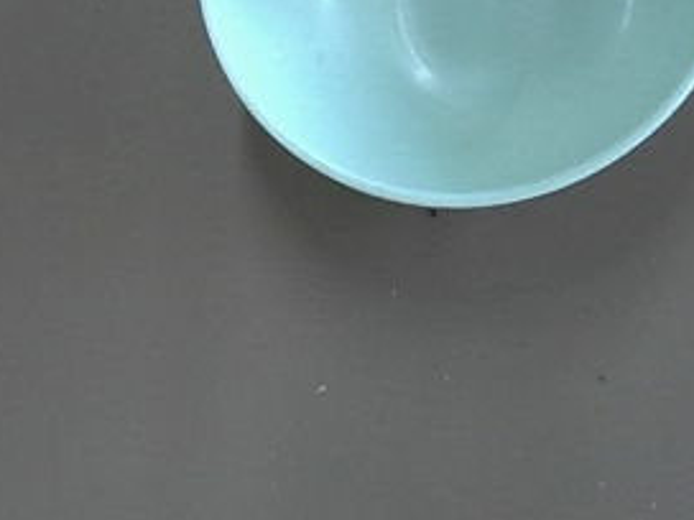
- Which is closer to where the photo was taken from, the spot at pixel column 353, row 243 or the spot at pixel column 389, row 192?
- The spot at pixel column 389, row 192
- Which is closer to where the photo was taken from, the spot at pixel column 498, row 131 or the spot at pixel column 77, row 85?
- The spot at pixel column 498, row 131
- Next, the distance between the spot at pixel column 679, row 256 and the spot at pixel column 353, row 243.
- 3.6in
